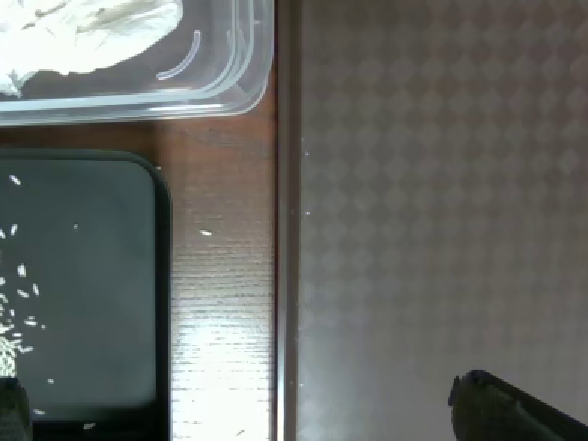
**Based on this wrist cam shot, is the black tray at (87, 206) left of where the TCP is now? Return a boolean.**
true

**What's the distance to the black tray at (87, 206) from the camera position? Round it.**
10 inches

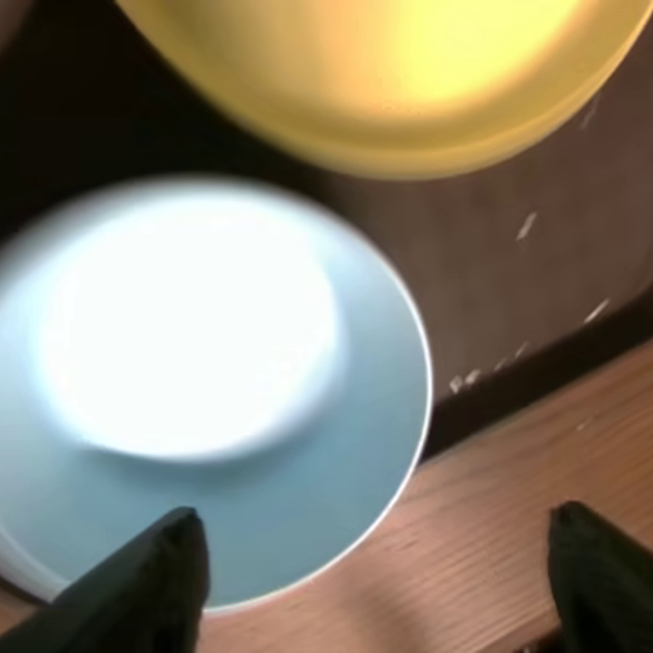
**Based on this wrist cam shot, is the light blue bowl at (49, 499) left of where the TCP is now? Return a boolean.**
true

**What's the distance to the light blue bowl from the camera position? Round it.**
6 inches

